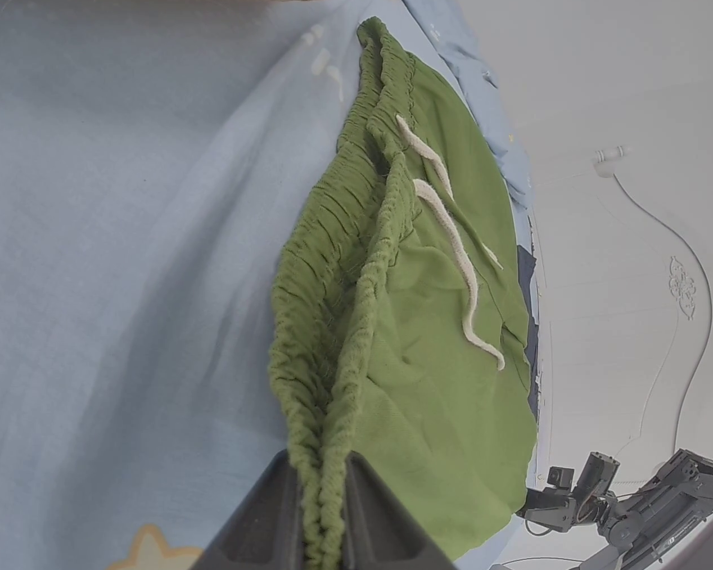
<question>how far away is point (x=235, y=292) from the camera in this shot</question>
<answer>0.090 meters.</answer>
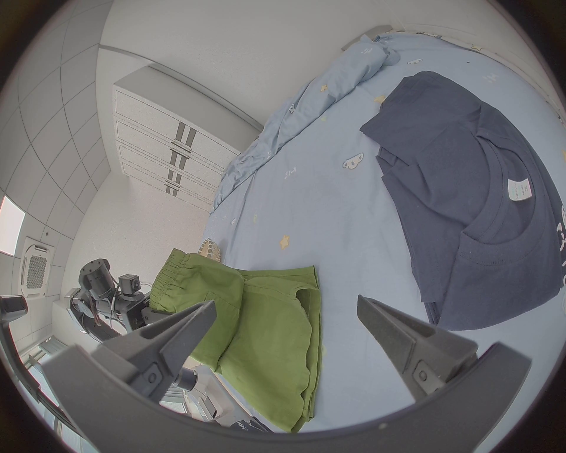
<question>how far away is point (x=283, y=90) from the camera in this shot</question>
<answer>1.159 meters.</answer>
